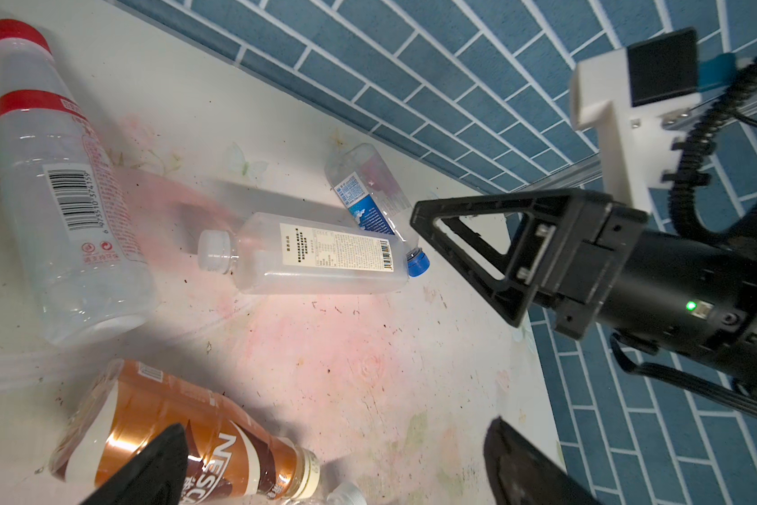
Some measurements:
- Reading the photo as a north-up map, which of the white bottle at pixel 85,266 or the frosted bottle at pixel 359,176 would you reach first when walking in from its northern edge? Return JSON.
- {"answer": "the frosted bottle"}
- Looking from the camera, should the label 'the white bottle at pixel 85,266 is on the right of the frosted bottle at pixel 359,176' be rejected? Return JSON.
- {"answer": "yes"}
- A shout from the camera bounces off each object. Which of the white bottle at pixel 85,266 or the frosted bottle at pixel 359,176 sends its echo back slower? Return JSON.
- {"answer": "the frosted bottle"}
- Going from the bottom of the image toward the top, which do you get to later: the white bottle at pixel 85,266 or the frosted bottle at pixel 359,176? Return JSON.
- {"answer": "the frosted bottle"}
